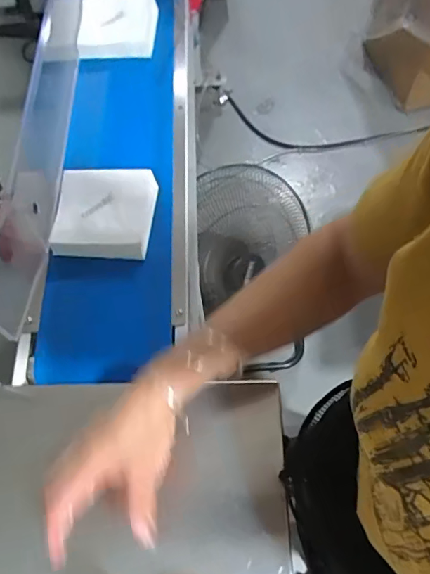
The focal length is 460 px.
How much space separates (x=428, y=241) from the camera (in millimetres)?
235

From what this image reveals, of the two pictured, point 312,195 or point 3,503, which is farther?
point 312,195

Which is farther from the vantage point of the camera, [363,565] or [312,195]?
[312,195]

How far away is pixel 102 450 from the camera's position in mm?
340

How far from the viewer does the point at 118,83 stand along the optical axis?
788 mm

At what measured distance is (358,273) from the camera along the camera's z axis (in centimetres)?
38.9

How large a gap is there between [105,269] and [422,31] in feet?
5.293

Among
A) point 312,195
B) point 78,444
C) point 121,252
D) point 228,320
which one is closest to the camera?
point 78,444

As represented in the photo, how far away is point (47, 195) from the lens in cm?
60.5

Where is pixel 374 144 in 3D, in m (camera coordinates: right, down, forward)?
(0.601, -0.528, 1.808)

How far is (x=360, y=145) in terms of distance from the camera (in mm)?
1811

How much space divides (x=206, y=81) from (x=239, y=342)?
166.1cm

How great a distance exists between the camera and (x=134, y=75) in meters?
0.789

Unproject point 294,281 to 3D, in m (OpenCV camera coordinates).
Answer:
(0.068, -0.003, 0.393)

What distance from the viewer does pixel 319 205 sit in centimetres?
163.7

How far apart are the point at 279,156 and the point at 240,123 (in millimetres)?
308

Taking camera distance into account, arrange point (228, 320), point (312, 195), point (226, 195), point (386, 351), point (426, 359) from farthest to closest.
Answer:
point (312, 195)
point (226, 195)
point (228, 320)
point (386, 351)
point (426, 359)

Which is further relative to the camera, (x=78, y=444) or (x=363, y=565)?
(x=363, y=565)

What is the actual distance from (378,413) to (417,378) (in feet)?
0.134

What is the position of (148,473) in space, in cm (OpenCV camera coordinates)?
(-5.3, 15.0, 35.3)

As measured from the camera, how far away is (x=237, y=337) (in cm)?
39.5

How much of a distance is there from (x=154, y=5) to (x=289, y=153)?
105.6 cm

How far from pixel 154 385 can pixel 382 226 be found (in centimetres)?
22.2
